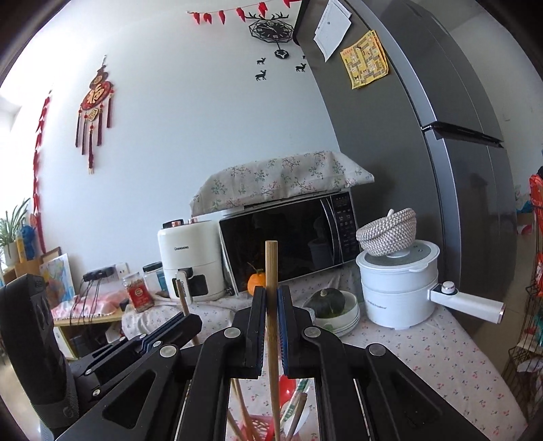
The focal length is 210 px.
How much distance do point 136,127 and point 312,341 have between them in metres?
1.260

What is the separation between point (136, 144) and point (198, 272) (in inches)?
31.25

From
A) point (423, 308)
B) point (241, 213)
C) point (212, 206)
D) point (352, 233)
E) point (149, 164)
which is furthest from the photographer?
point (149, 164)

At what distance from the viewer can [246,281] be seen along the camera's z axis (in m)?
0.651

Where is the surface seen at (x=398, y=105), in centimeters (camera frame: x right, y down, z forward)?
(40.4, -42.9, 48.3)

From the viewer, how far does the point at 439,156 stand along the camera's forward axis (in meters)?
0.411

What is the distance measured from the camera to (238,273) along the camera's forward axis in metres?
0.645

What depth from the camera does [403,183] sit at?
23.82 inches

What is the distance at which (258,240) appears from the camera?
2.114 feet

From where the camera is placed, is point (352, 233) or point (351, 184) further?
point (352, 233)

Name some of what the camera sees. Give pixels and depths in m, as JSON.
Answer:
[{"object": "thicker wooden stick", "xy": [272, 261], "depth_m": 0.121}]

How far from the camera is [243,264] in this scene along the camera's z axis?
64.5cm

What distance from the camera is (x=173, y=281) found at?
0.677m

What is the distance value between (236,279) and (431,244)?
588mm

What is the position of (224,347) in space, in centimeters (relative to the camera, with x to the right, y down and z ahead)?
(-1.8, 4.0, 6.8)

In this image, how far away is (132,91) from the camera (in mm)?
804

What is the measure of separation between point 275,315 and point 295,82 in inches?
48.10

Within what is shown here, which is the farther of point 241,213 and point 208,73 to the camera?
point 208,73
